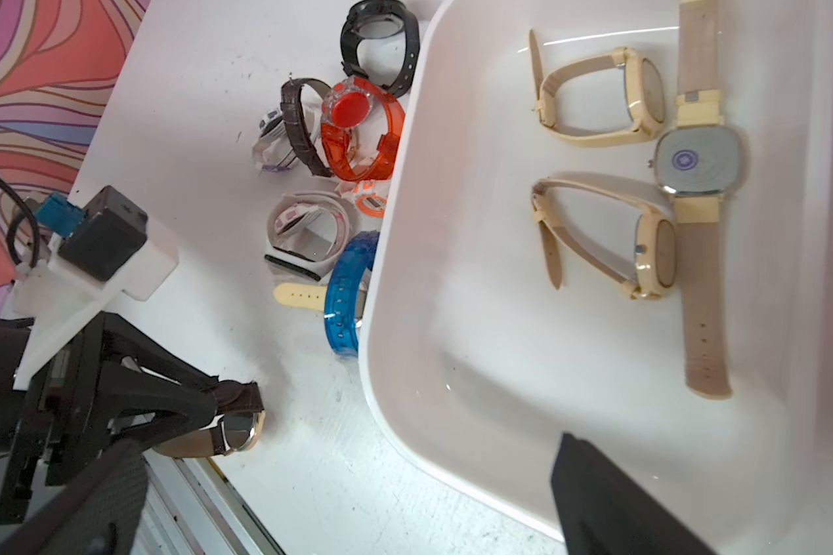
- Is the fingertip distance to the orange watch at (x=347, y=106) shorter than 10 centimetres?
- No.
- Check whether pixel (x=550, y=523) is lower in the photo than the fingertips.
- Yes.
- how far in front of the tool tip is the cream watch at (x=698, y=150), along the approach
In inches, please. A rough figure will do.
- 6 inches ahead.
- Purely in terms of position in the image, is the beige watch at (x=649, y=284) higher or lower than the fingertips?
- In the image, the beige watch at (x=649, y=284) appears higher than the fingertips.
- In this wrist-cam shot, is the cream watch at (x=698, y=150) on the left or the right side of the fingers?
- Right.
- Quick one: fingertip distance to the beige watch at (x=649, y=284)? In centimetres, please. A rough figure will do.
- The gap is 17 centimetres.
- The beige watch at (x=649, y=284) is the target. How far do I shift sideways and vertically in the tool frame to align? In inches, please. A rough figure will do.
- Shift 5 inches to the right and 1 inch down.
